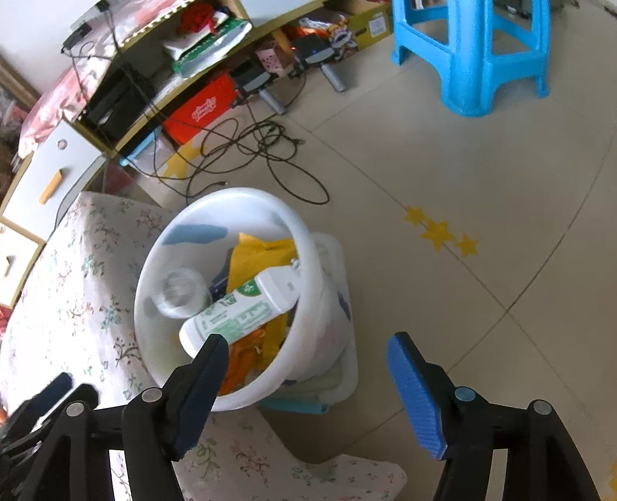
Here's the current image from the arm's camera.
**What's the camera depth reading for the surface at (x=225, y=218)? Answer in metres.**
About 0.258 m

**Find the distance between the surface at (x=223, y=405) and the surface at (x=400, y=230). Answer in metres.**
About 0.412 m

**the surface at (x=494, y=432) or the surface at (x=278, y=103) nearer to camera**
The surface at (x=494, y=432)

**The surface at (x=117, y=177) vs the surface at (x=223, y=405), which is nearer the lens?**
The surface at (x=223, y=405)

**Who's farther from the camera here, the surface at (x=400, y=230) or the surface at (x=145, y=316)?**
The surface at (x=400, y=230)

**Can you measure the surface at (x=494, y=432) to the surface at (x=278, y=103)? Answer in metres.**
About 0.776 m

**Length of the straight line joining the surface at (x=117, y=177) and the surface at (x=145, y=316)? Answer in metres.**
About 0.398 m

